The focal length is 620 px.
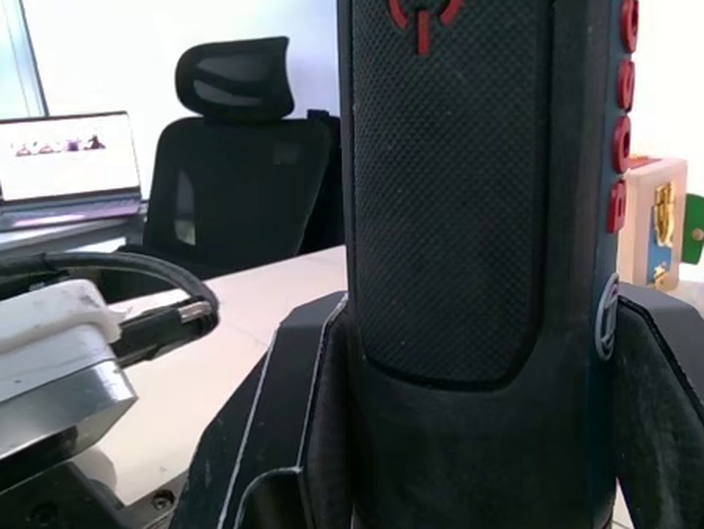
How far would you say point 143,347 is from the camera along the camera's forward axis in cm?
13.7

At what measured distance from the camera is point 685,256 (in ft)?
2.179

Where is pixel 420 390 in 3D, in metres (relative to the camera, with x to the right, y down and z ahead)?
(0.008, 0.015, 0.075)

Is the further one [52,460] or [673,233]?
[673,233]

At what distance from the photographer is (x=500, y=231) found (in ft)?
0.220

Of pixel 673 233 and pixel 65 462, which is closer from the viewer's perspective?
pixel 65 462

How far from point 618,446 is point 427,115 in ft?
0.165

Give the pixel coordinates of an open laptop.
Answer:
(61, 167)

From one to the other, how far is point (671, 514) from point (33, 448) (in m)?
0.100

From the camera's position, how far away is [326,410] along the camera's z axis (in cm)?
7.4

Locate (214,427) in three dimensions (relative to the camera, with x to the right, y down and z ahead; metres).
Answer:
(-0.015, 0.018, 0.068)

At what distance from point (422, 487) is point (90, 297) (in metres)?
0.074

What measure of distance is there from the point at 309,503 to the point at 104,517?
97 mm

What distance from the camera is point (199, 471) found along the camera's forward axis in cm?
6.3

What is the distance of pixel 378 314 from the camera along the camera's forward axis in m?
0.077

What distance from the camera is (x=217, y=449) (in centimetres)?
6.5

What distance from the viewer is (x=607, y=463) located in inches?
3.17

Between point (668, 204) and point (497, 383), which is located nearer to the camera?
point (497, 383)

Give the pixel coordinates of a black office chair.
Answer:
(240, 149)
